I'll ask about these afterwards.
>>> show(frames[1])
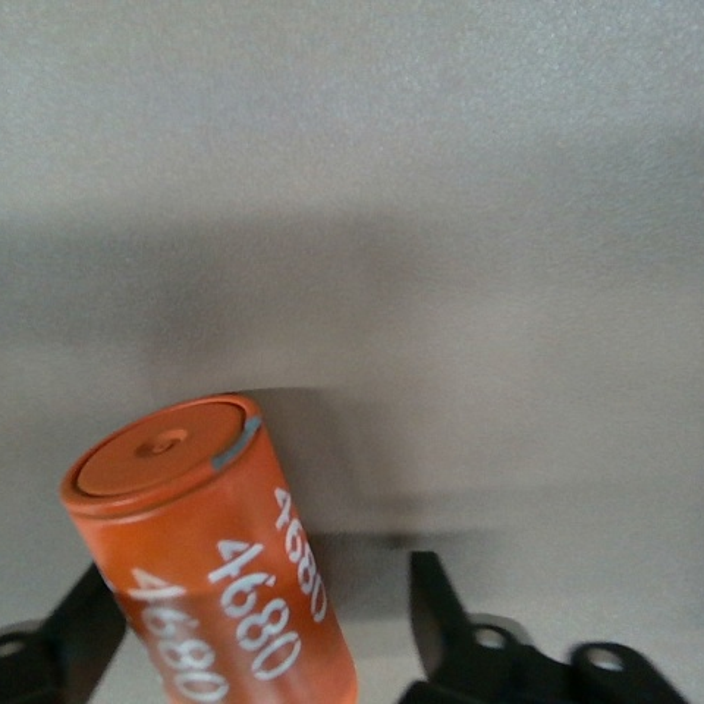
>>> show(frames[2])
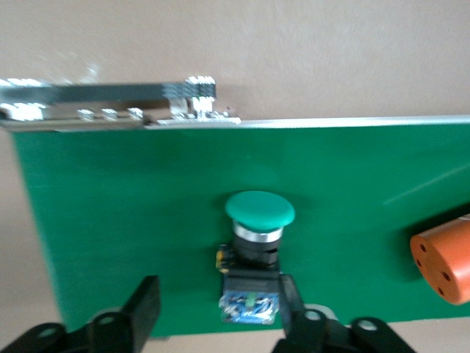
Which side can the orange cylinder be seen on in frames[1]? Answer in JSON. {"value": "left"}
